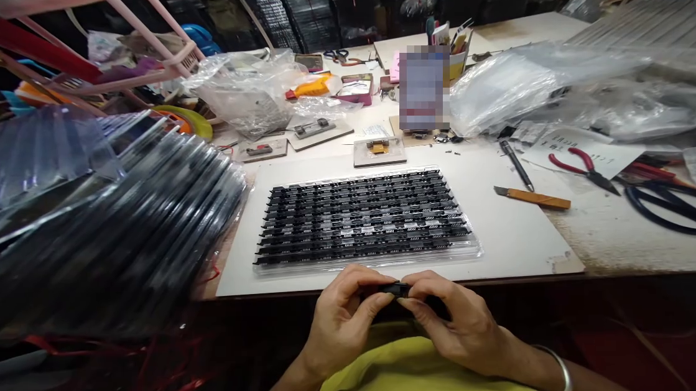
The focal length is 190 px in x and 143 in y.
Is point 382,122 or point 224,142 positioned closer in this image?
point 382,122

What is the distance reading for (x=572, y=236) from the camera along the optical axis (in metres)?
0.242

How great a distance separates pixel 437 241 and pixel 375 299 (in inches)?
5.02

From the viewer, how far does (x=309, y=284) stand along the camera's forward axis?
0.883ft

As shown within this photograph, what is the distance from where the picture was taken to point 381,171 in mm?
359

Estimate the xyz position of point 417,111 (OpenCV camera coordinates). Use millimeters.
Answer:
(157, -249, 431)

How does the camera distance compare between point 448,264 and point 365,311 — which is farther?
point 448,264

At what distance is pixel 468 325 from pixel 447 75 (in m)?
0.467

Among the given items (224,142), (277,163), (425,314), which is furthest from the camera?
(224,142)

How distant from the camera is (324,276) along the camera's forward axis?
270 mm

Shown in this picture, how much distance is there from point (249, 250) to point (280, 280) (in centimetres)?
8.0

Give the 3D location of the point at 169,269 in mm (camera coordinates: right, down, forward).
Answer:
(-243, 136, 284)

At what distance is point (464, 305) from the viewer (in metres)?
0.142

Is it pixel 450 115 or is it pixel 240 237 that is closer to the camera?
pixel 240 237

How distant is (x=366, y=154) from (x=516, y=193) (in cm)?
28.0

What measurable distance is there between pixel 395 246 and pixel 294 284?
15.8 cm

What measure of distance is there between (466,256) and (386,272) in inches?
4.48

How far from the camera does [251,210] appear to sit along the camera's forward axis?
1.209 feet

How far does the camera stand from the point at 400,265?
25.9 cm

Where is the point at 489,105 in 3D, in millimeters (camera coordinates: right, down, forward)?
(271, -231, 356)

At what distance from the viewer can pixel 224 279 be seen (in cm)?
30.4

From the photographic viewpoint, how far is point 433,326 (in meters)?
0.163

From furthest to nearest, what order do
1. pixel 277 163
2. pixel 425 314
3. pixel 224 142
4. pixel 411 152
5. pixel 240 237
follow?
1. pixel 224 142
2. pixel 277 163
3. pixel 411 152
4. pixel 240 237
5. pixel 425 314
